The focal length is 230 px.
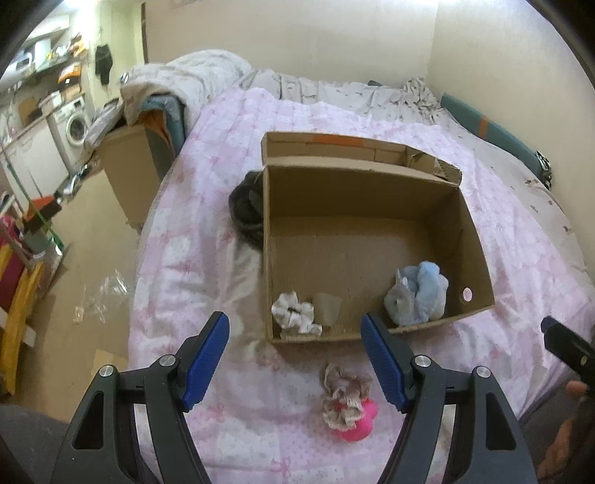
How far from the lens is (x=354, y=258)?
0.320 meters

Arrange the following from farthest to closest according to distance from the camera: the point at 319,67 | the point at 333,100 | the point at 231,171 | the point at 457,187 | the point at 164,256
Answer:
1. the point at 319,67
2. the point at 333,100
3. the point at 231,171
4. the point at 164,256
5. the point at 457,187

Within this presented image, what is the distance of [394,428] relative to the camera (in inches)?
7.40

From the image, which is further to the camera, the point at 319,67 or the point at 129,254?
the point at 319,67

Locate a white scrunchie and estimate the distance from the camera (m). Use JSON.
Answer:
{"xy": [296, 311], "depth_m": 0.268}

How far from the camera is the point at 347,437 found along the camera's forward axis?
0.563 feet

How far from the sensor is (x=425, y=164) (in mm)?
348

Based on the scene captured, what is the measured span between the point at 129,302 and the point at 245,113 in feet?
2.802

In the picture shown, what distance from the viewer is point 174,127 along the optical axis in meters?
0.399

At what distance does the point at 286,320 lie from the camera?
0.247m

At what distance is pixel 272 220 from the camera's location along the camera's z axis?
13.08 inches

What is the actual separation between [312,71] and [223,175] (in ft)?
4.549

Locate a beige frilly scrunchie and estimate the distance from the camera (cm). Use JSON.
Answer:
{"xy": [344, 395], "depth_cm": 19.8}

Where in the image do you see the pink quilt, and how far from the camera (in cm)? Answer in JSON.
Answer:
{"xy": [193, 261], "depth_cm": 30.5}

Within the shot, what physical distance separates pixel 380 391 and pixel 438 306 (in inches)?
5.16

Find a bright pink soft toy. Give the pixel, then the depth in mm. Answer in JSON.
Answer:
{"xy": [360, 424], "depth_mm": 167}

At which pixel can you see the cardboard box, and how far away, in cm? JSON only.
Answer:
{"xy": [462, 248], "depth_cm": 27.2}

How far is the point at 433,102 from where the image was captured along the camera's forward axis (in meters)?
1.107

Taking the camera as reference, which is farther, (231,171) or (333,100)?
(333,100)

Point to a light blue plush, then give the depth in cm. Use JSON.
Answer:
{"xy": [426, 290], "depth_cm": 25.1}

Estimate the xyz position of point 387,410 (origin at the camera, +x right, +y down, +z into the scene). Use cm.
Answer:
(10.7, 18.2, 20.4)

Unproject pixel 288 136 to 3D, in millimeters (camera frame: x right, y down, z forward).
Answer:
(-13, -215, 384)
